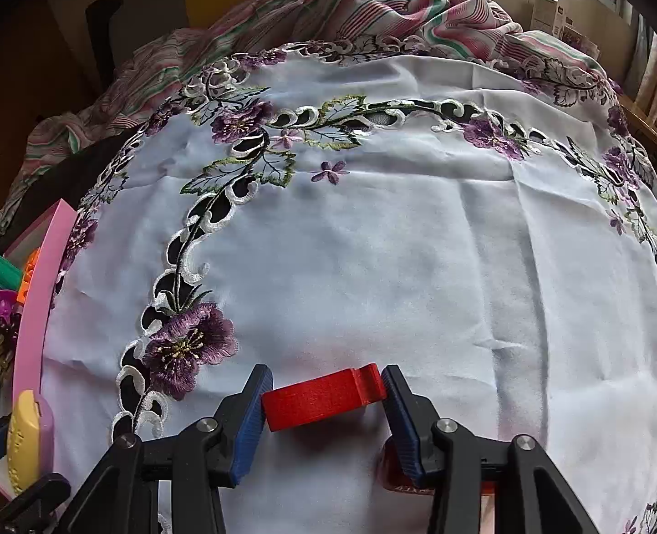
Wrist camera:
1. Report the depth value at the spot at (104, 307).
15.4 cm
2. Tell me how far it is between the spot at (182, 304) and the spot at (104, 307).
7.6 cm
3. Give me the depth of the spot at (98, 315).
15.1 cm
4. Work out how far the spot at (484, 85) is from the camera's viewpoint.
22.9 cm
